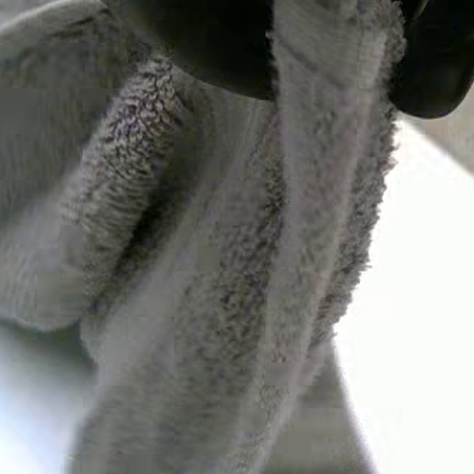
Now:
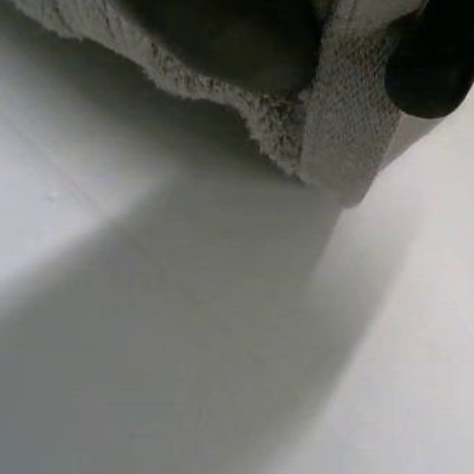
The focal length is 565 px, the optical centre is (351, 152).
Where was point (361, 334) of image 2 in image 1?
out of view
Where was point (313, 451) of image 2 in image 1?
out of view
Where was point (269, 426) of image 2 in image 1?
out of view
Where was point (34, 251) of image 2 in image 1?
out of view
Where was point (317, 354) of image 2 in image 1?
out of view
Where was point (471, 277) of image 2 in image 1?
out of view
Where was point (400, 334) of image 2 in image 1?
out of view
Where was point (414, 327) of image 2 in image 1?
out of view
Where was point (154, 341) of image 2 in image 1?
out of view
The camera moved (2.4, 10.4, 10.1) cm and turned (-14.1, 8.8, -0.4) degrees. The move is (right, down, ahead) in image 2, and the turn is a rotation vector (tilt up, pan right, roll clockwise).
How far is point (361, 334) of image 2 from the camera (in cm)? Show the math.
Same point in image 1: out of view, so can't triangulate
Depth by eye ≈ 22.5 cm
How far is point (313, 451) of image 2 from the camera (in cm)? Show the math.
Same point in image 1: out of view, so can't triangulate
Depth by eye ≈ 17.8 cm
